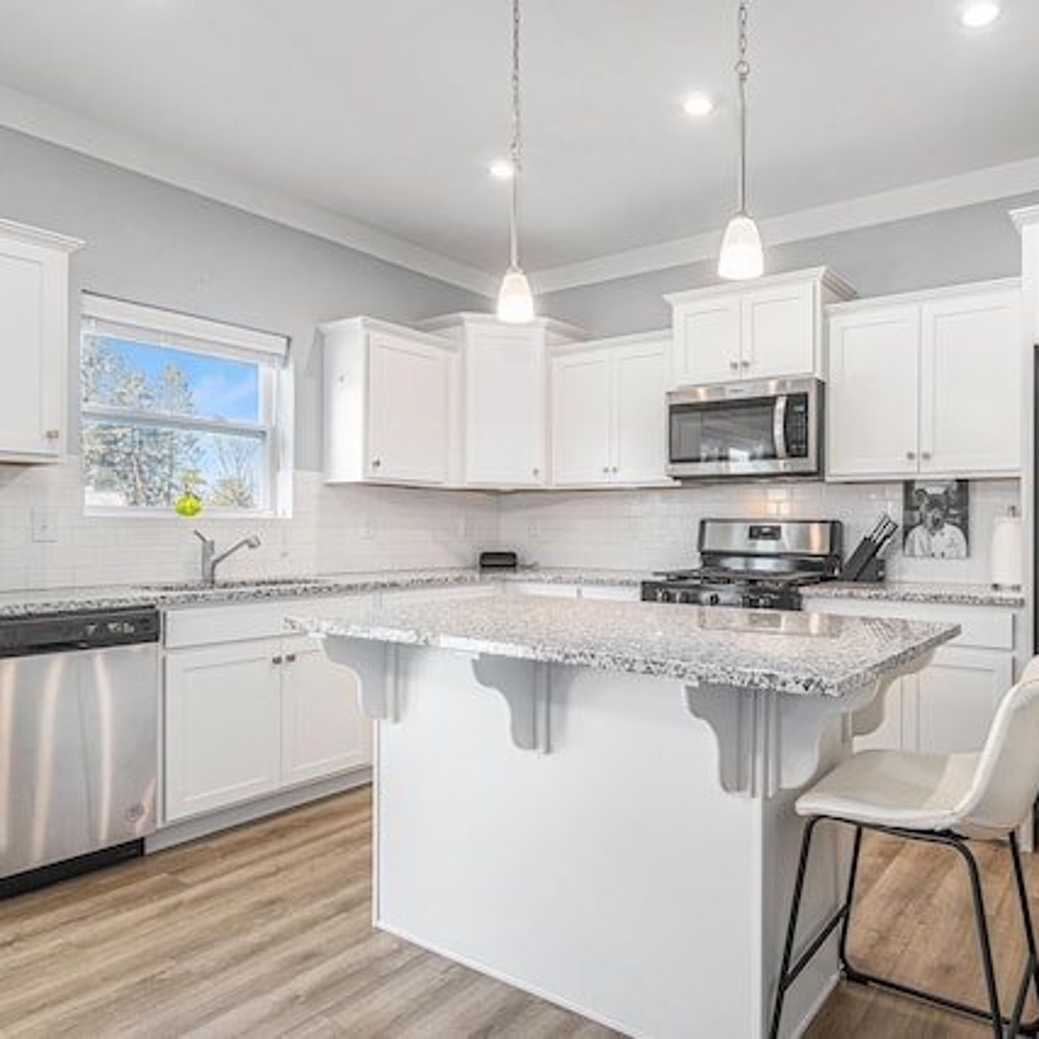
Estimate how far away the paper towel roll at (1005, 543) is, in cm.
352.0
